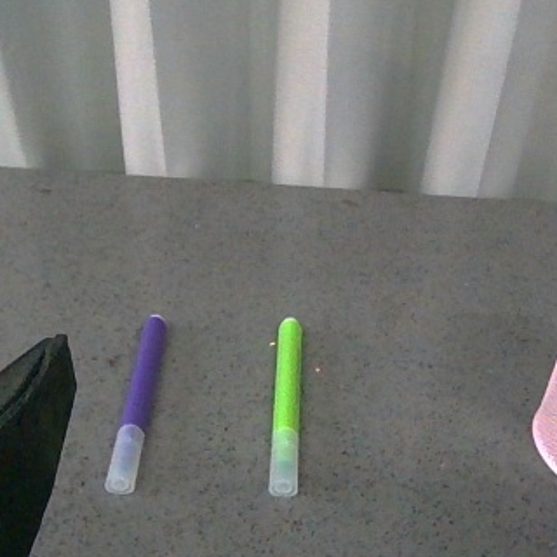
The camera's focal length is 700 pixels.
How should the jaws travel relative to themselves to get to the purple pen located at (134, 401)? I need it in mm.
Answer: left 99 millimetres, down 236 millimetres, forward 233 millimetres
